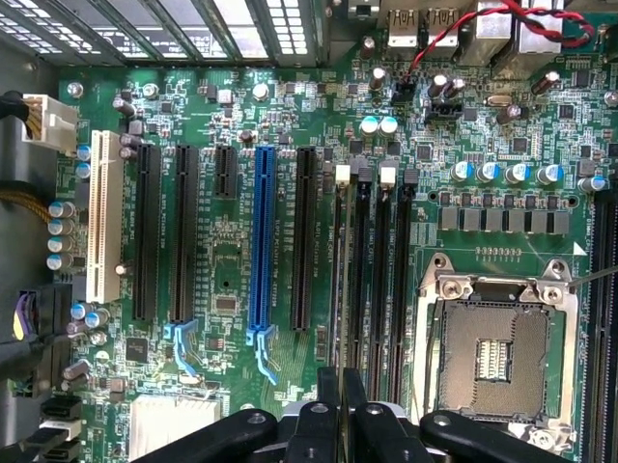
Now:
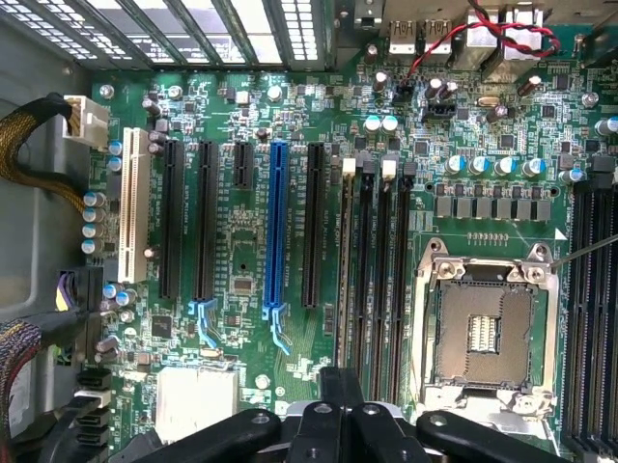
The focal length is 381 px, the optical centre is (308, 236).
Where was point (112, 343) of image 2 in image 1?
[82, 369]
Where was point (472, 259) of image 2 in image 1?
[481, 277]
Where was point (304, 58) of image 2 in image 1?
[293, 52]
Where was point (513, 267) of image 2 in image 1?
[526, 286]
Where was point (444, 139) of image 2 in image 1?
[450, 142]
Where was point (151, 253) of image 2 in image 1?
[123, 269]
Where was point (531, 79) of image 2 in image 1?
[548, 75]
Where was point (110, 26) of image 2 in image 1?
[71, 16]
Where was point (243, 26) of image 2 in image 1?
[222, 17]
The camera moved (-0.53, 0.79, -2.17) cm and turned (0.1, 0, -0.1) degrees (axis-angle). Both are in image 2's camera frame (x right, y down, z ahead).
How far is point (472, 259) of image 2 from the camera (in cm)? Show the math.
Same point in image 1: (481, 277)
Lens distortion: small
With the camera's turn undone = (481, 277) rotated by (-0.1, 0, 0.1) degrees = (481, 278)
Shift in y = 278 − 259 = 19 px
Pixels from centre = 278 − 236 = 42 px
Depth = (focal length × move down − pixels from centre × move ahead) / shift = (381 × 0.79 − 42 × (-2.17)) / 19 = (300.99 − (-91.14)) / 19 = 392.13 / 19 = 20.6 cm
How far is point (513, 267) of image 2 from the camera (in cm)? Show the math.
Same point in image 1: (526, 286)
Lens distortion: small
With the camera's turn undone = (526, 286) rotated by (-0.1, 0, 0.1) degrees = (526, 287)
Shift in y = 287 − 267 = 20 px
Pixels from centre = 287 − 236 = 51 px
Depth = (focal length × move down − pixels from centre × move ahead) / shift = (381 × 0.79 − 51 × (-2.17)) / 20 = (300.99 − (-110.67)) / 20 = 411.66 / 20 = 20.6 cm
